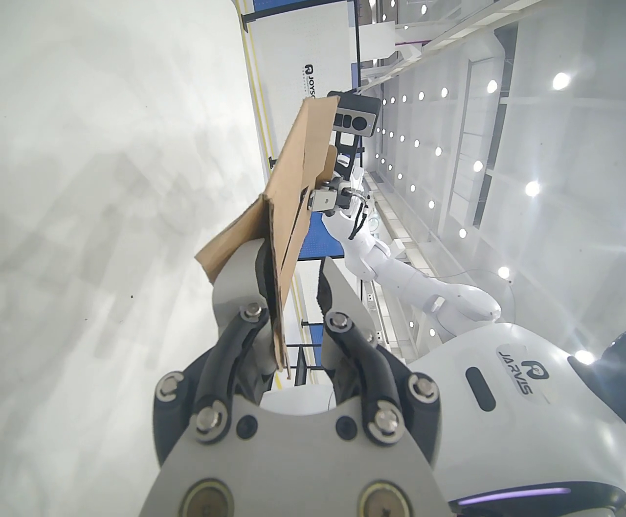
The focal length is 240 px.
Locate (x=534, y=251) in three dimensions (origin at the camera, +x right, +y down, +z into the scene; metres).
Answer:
(3.748, -0.181, 3.506)

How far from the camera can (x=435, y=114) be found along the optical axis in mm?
5085

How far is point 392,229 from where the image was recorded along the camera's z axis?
259.90 inches

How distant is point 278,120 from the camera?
111.04 inches

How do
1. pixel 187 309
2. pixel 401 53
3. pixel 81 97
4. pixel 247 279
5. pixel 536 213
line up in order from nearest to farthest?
pixel 247 279
pixel 81 97
pixel 187 309
pixel 536 213
pixel 401 53

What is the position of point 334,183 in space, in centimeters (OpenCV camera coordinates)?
(4.2, -9.4, 27.8)

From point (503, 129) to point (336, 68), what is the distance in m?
3.261

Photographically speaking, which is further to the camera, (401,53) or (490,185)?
(401,53)

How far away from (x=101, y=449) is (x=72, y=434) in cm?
3.4

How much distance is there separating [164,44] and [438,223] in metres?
6.497

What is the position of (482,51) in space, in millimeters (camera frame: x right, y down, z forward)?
(3142, -3620, 3623)

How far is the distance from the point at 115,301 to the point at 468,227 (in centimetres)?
597.0

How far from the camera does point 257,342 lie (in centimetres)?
8.4

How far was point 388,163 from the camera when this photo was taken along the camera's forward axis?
23.512 ft

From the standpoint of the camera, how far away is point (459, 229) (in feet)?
16.608

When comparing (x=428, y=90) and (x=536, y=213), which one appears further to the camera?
(x=428, y=90)

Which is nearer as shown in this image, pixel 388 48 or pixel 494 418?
pixel 494 418

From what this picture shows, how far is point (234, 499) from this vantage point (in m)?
0.044

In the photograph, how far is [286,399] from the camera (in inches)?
20.22

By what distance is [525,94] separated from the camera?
10.292 ft

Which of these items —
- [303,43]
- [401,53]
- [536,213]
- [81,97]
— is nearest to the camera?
[81,97]

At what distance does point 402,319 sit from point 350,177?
607.5 cm

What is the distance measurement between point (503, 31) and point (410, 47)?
1859mm
